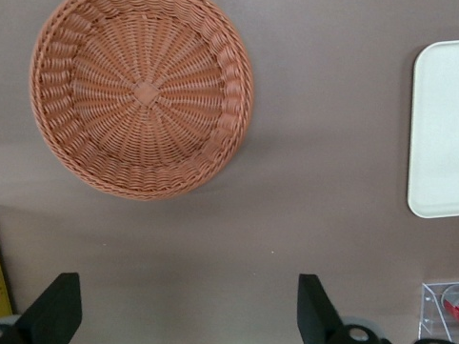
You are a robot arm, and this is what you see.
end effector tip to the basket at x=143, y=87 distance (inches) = 16
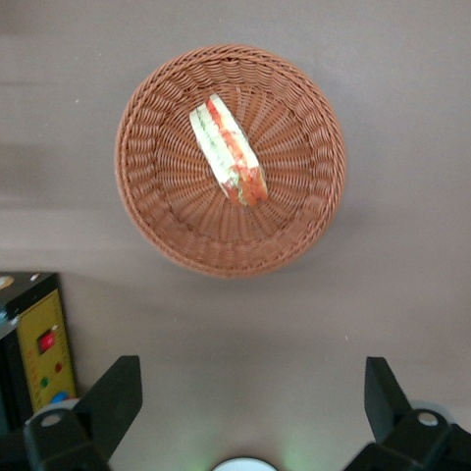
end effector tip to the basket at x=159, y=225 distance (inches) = 16
